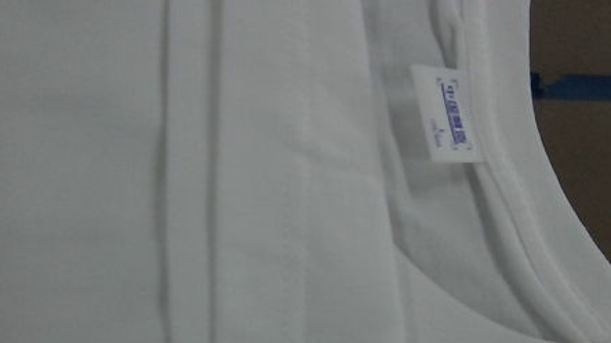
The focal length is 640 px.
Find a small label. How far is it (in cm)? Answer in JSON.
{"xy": [443, 97], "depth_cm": 19.4}
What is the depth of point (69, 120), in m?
0.15
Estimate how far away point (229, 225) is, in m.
0.16
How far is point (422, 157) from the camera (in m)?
0.18
